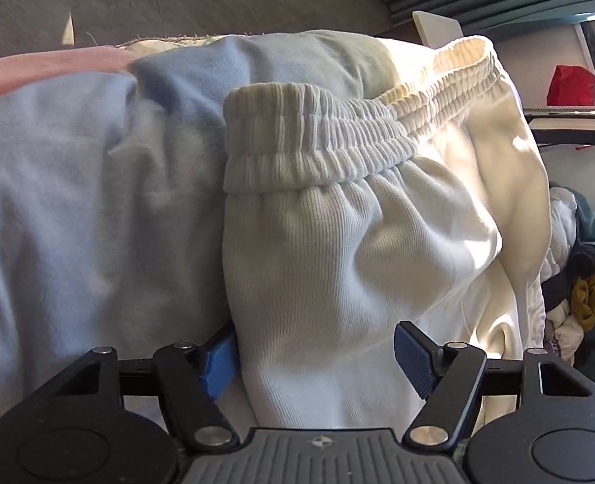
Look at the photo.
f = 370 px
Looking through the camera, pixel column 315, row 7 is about 114.3 cm away.
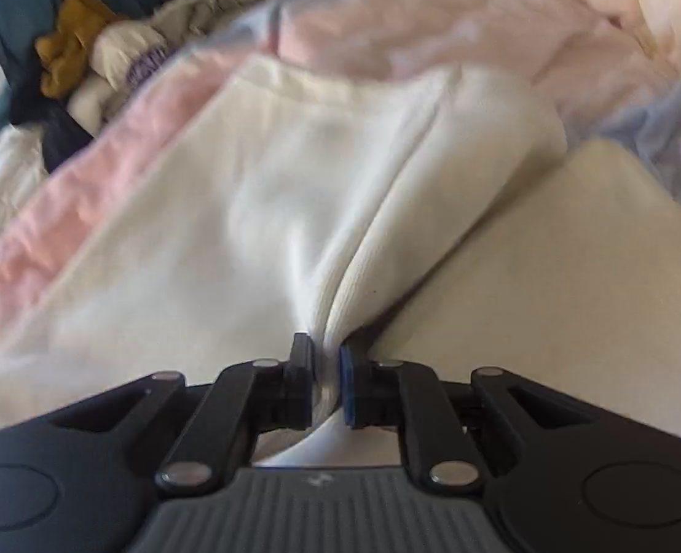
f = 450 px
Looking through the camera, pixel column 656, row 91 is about 19.9 cm away.
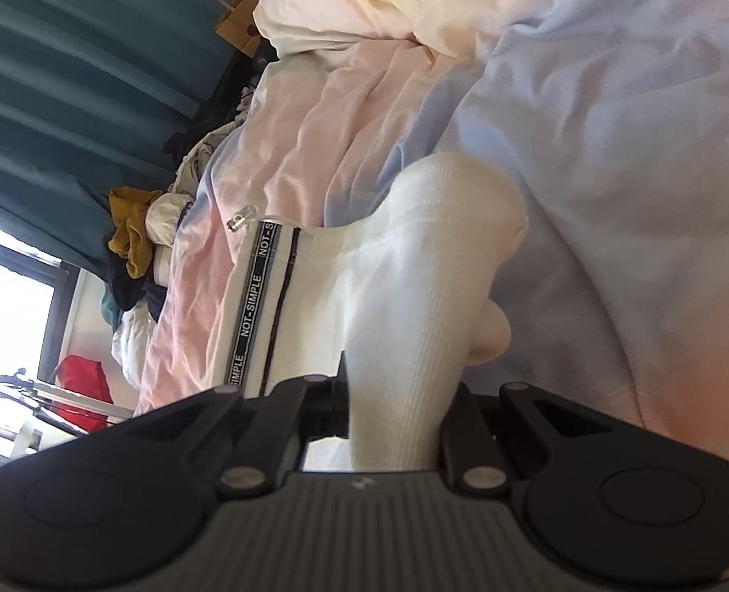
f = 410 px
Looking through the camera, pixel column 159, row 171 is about 131.7 cm away.
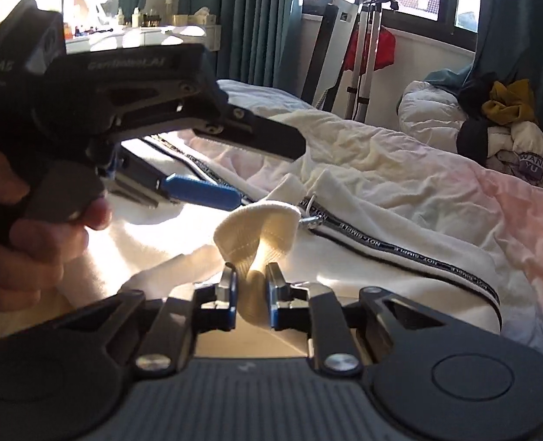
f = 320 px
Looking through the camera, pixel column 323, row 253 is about 27.4 cm away.
